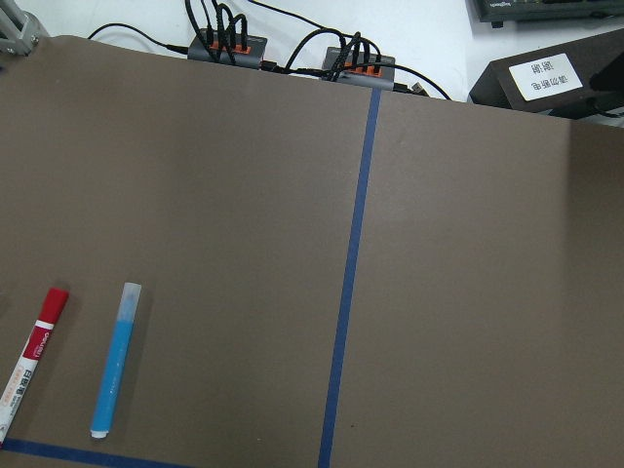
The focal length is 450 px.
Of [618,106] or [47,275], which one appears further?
[618,106]

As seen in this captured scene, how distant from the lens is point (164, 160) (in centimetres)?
45.8

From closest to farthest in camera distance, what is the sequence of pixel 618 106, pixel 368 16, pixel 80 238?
pixel 80 238 < pixel 618 106 < pixel 368 16

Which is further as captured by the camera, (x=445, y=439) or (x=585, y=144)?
(x=585, y=144)

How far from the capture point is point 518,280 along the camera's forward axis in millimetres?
442

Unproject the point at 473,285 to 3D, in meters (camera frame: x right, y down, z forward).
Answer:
(0.157, 0.051, 0.438)

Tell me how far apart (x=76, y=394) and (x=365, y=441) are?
0.26 metres

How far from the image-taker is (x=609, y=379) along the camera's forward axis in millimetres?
420

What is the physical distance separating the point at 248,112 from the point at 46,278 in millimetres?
255

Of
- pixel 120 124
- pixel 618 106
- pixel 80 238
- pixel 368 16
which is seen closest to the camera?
pixel 80 238

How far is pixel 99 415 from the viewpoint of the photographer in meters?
0.38

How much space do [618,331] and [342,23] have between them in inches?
20.00

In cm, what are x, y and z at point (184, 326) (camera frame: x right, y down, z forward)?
(-11.8, 8.7, 41.6)

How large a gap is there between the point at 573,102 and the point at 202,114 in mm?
439

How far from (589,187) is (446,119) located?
0.17 meters

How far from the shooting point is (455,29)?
0.64 meters

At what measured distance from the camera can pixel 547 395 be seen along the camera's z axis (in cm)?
41.4

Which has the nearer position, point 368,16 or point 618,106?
point 618,106

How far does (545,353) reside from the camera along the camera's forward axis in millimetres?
424

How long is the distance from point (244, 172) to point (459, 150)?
0.23 metres

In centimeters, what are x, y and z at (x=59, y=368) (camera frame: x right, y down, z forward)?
(-22.6, 12.1, 40.2)

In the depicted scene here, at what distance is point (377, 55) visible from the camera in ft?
1.85

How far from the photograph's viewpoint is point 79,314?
0.41 metres
